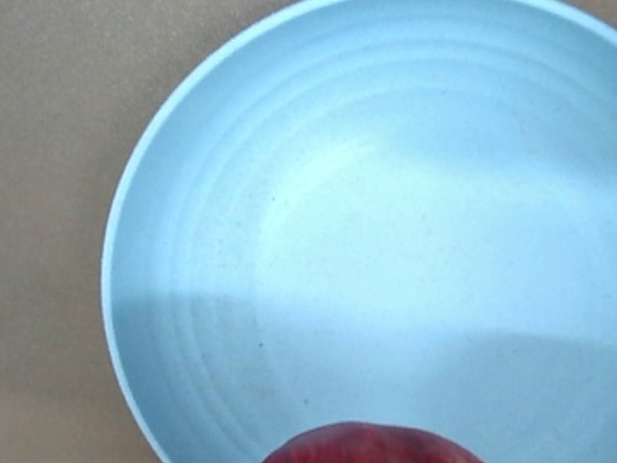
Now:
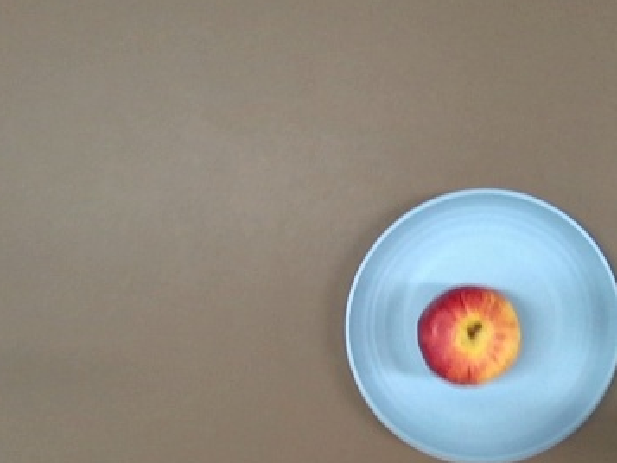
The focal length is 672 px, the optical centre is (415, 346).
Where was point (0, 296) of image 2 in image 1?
out of view
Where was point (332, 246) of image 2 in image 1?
[79, 115]
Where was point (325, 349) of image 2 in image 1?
[95, 344]
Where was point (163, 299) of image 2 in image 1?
out of view
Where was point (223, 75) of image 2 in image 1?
out of view
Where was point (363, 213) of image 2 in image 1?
[144, 33]
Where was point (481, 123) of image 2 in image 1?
out of view
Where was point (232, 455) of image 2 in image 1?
out of view
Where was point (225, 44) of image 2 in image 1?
out of view
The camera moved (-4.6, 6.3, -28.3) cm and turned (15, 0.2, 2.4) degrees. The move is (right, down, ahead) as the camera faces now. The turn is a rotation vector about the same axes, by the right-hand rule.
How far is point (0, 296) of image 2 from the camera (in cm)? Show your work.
In image 1: out of view, so can't triangulate
Depth: about 51.2 cm
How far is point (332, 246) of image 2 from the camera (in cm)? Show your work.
In image 1: (79, 115)
Lens distortion: small
With the camera's turn undone = (79, 115) rotated by (-15, -0.2, -2.4) degrees = (87, 312)
Parallax in x = 87 - 332 = -245 px
Pixels from centre = 87 - 415 = -328 px
Depth = (focal length * move right - pixels from centre * move ahead) / parallax = (672 * (-4.6) - (-328) * (-28.3)) / (-245) = (-3091.2 - 9282.4) / (-245) = -12373.6 / (-245) = 50.5 cm
